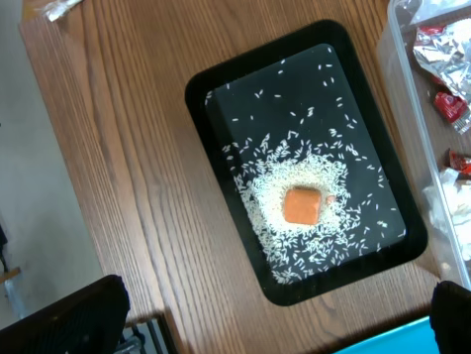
### In which direction and by how much should the end effector translate sideways to align with the black tray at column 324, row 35? (in centimetres)
Close to 5.0 centimeters right.

### In the gripper frame, how far must I translate up or down so I'm aligned with the black tray? (in centimetres)
A correction of 5.9 centimeters up.

### Does the TCP fall short of the orange cube after 40 centimeters along its heading? (Y/N)
N

### How big is the sideways gap from the hand to the orange cube, and which way? (in centimetres)
Approximately 2.5 centimeters right.

